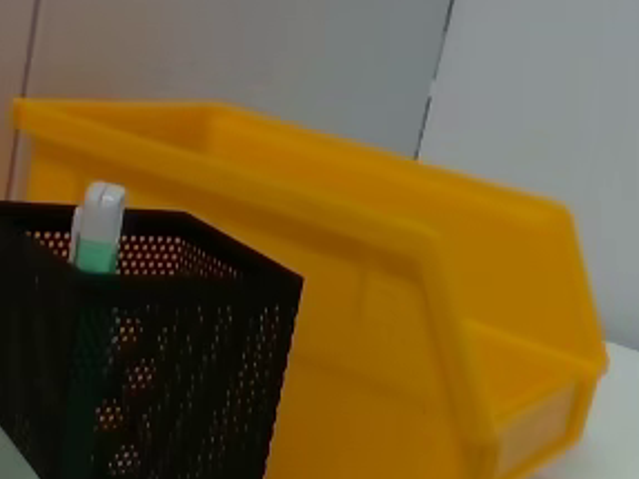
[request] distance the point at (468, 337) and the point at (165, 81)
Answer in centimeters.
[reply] About 25.8 centimeters.
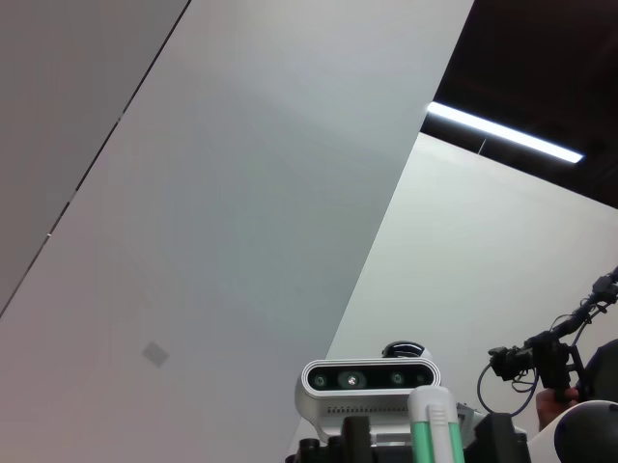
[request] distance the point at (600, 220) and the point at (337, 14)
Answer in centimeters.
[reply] About 292.2 centimeters.
